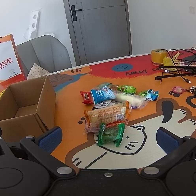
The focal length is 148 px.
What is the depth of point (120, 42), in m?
2.16
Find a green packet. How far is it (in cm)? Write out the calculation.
Pixel: (111, 134)
Endpoints: (98, 134), (123, 134)
Span in pixels = 123 − 98 = 25 px
True span ≈ 5.5 cm
Depth = focal length × true span / span in pixels = 148 × 5.5 / 25 = 32.6 cm
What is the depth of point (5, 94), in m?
0.40
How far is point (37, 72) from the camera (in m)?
1.01
